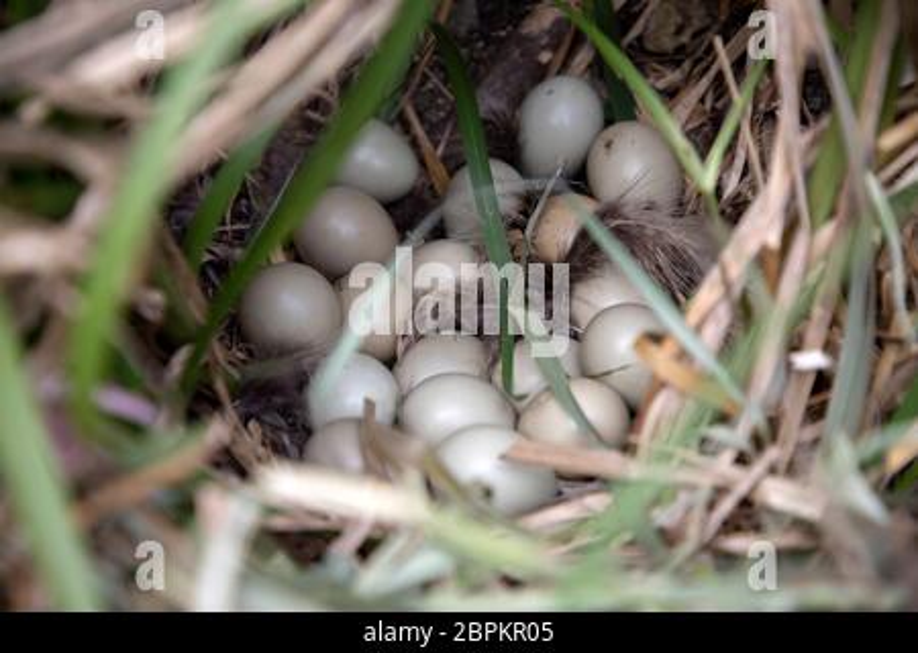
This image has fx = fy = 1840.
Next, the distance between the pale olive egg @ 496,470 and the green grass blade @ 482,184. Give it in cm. I'd say 13.0 centimeters.
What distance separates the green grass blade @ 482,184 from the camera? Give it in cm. It's about 69.8 centimeters away.
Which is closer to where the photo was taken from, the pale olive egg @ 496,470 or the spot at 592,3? The pale olive egg @ 496,470 is closer to the camera.
